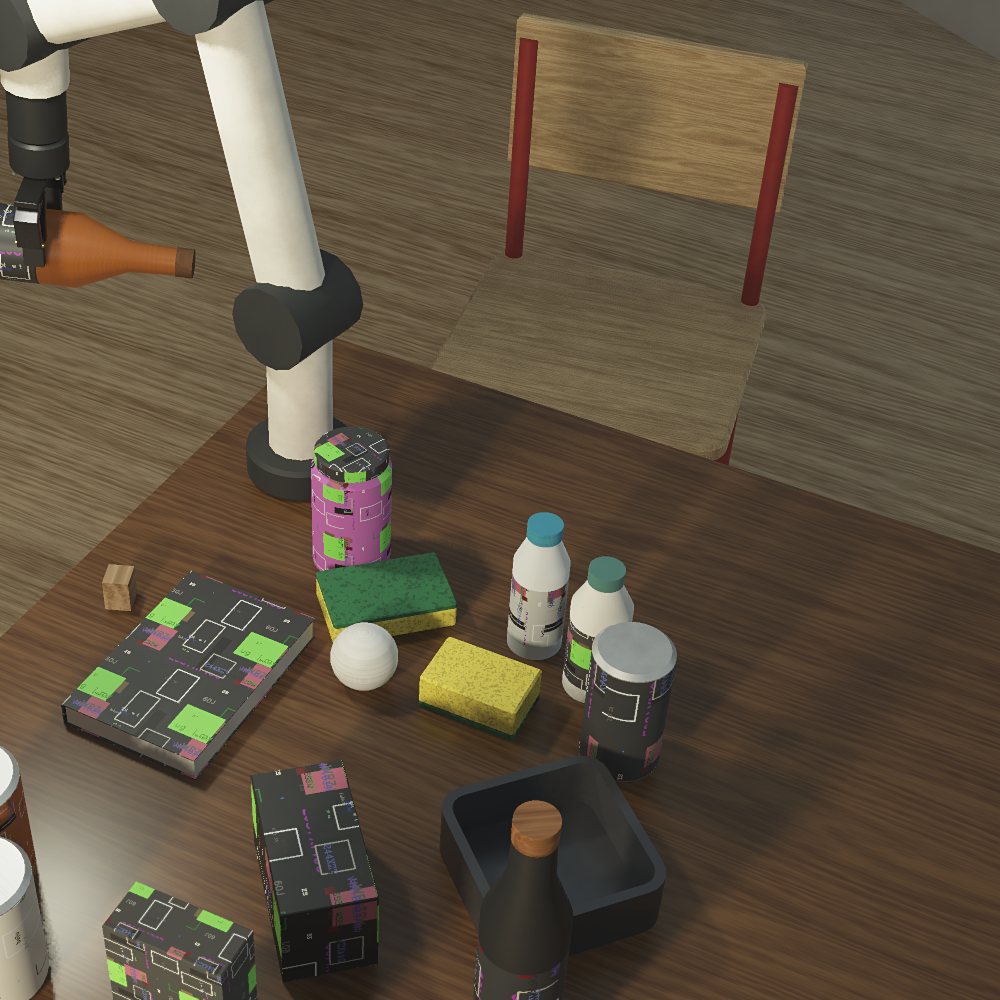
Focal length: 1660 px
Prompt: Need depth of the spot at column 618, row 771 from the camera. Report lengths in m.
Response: 1.32 metres.

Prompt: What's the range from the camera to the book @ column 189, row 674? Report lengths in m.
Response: 1.37 metres.

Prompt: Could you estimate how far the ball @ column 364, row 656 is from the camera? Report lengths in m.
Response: 1.36 metres.

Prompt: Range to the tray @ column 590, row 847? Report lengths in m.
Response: 1.28 metres.

